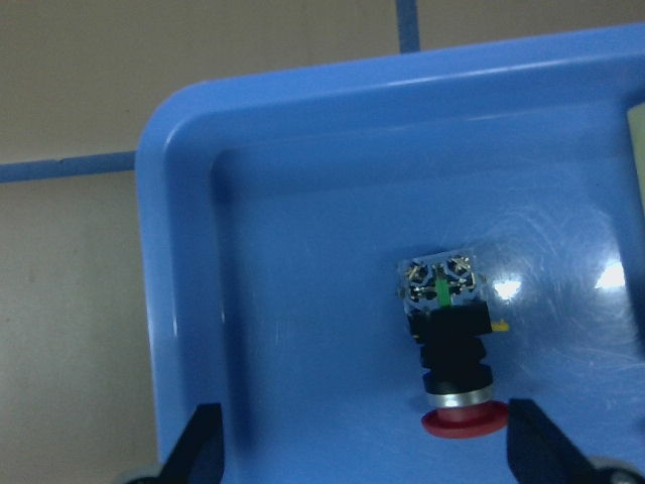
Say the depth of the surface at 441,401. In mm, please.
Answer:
191
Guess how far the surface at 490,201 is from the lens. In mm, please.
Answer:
221
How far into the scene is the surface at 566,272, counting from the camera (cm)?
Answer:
21.7
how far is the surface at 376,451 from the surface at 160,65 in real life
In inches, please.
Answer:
8.6
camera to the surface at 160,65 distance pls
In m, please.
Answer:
0.237
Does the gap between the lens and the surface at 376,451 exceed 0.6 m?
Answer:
no
